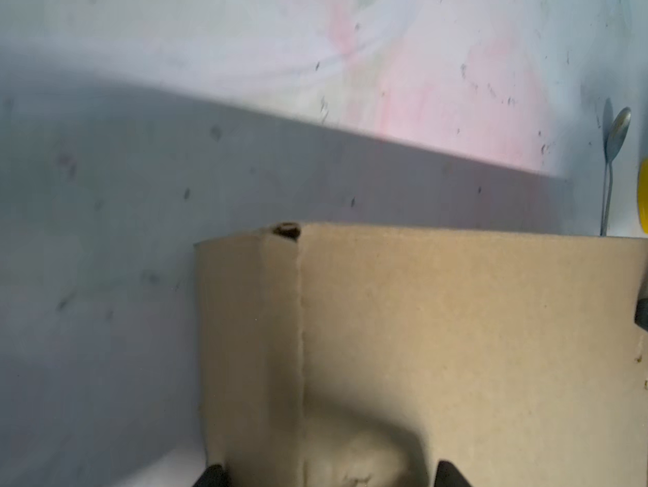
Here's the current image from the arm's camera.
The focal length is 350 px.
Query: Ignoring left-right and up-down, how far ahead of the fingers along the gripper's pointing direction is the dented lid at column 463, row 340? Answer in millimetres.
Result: About 24 millimetres.
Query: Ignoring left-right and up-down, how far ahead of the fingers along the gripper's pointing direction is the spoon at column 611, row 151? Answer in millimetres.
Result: About 300 millimetres.
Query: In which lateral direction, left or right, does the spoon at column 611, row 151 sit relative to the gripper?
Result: I'm going with right.
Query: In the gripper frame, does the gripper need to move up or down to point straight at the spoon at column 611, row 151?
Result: For pointing at the spoon at column 611, row 151, the required vertical shift in the gripper's own frame is up.
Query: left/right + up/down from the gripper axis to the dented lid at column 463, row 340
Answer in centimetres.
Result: Move 4.2 centimetres to the right and 2.4 centimetres up.
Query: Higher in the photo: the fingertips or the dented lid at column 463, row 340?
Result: The dented lid at column 463, row 340 is higher in the photo.
